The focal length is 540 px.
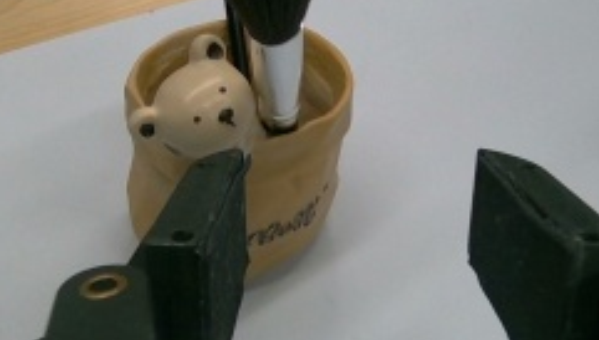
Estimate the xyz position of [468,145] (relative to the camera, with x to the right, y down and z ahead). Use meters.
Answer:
(0.090, -0.013, 0.285)

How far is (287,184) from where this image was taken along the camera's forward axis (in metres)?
0.18

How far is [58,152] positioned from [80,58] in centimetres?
7.1

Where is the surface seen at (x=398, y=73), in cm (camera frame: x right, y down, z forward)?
(5.9, -5.8, 32.0)

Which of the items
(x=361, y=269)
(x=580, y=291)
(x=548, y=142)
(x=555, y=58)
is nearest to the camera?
(x=580, y=291)

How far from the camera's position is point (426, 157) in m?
0.28

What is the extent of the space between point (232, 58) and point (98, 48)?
5.42 inches

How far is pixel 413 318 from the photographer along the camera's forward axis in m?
0.21

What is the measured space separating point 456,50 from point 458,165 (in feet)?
0.33

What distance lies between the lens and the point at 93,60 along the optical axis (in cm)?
29.9

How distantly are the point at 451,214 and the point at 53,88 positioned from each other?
8.33 inches

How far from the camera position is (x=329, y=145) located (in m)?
0.18

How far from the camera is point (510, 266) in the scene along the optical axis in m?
0.09

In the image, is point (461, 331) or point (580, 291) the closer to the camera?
point (580, 291)

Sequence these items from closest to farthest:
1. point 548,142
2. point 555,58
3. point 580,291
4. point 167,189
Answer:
point 580,291
point 167,189
point 548,142
point 555,58

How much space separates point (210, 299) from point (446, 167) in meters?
0.22

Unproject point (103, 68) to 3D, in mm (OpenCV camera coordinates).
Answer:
(-108, -56, 296)

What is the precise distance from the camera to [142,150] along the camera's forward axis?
175 mm

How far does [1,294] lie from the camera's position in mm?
205

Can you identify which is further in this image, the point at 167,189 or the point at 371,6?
the point at 371,6

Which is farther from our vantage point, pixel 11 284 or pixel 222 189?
pixel 11 284

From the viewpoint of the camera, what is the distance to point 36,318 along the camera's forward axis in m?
0.20

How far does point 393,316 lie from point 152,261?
0.16 meters
